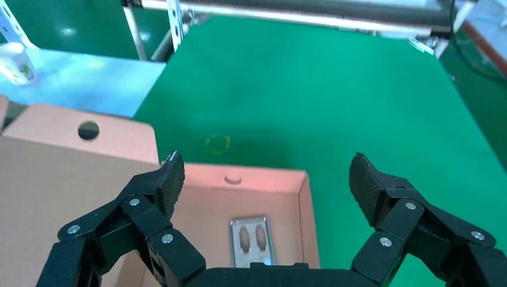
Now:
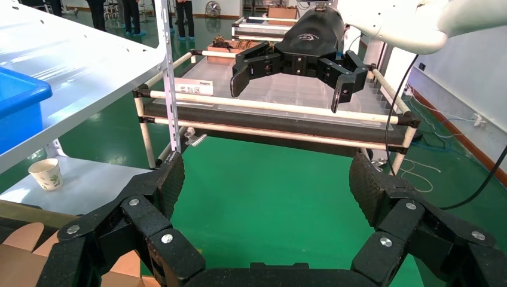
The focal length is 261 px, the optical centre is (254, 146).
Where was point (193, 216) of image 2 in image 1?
[214, 99]
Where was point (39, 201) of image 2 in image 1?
[12, 97]
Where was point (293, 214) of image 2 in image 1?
[339, 96]
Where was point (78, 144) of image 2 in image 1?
hidden
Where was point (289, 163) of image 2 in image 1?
[324, 41]
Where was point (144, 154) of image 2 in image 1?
hidden
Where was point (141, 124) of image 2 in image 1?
[125, 10]
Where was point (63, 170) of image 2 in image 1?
[35, 63]
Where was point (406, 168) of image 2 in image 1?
hidden
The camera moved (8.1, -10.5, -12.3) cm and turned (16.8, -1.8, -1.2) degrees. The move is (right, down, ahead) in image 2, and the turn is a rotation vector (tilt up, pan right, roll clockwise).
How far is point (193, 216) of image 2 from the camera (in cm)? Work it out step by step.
In image 1: (214, 99)
Lens distortion: small
Corrected for the turn = (214, 99) rotated by (-16.8, 1.8, 1.2) degrees = (223, 175)
Disparity in y = 175 − 216 = -41 px
Pixels from centre = 175 − 146 = 29 px
Depth = (focal length × move down − pixels from centre × move ahead) ÷ disparity = (261 × (-10.5) − 29 × (-12.3)) ÷ (-41) = (-2740.5 − (-356.7)) ÷ (-41) = -2383.8 ÷ (-41) = 58.1 cm
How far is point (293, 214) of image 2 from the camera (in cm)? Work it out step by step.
In image 1: (339, 96)
Lens distortion: small
Corrected for the turn = (339, 96) rotated by (-16.8, 1.8, 1.2) degrees = (347, 175)
Disparity in x = 347 − 293 = 54 px
Pixels from centre = 347 − 254 = 93 px
Depth = (focal length × move right − pixels from centre × move ahead) ÷ disparity = (261 × 8.1 − 93 × (-12.3)) ÷ 54 = (2114.1 − (-1143.9)) ÷ 54 = 3258 ÷ 54 = 60.3 cm
